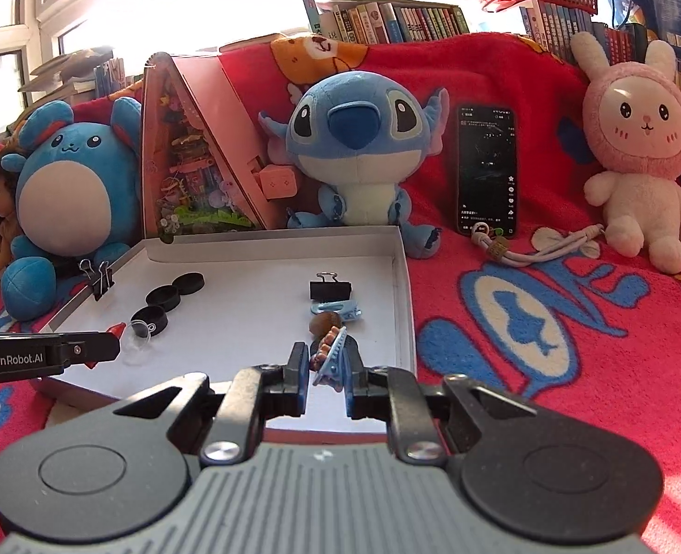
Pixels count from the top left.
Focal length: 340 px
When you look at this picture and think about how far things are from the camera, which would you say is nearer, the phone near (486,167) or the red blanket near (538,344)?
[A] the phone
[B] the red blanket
[B] the red blanket
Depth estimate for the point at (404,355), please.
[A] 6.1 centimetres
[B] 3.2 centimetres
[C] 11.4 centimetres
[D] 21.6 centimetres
[D] 21.6 centimetres
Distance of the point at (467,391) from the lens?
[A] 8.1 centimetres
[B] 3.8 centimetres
[A] 8.1 centimetres
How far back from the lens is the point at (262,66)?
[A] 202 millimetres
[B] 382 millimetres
[B] 382 millimetres
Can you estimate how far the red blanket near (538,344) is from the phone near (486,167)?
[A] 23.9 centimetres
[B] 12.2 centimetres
[A] 23.9 centimetres
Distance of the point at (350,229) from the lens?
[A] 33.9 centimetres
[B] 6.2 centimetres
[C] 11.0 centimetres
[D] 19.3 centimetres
[A] 33.9 centimetres
